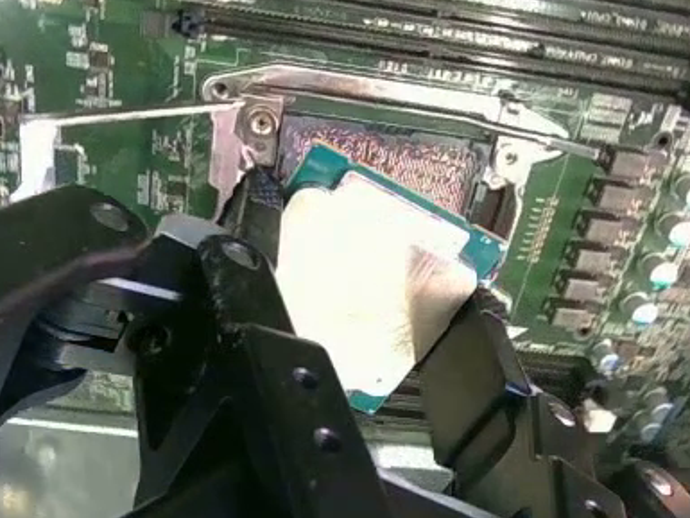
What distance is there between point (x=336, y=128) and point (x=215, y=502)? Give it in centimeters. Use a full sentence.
Point (x=215, y=502) lies at a distance from point (x=336, y=128) of about 14.0 cm.
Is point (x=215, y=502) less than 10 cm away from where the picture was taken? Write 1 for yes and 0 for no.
1
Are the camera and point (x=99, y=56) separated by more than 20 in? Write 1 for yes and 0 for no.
0
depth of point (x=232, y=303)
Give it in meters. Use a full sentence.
From the viewpoint of this photo, point (x=232, y=303) is 0.097 m away.
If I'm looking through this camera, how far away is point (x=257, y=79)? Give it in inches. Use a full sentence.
Relative to the camera, point (x=257, y=79) sits at a depth of 7.5 in.
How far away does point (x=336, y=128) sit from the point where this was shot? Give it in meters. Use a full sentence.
Point (x=336, y=128) lies at roughly 0.197 m from the camera.
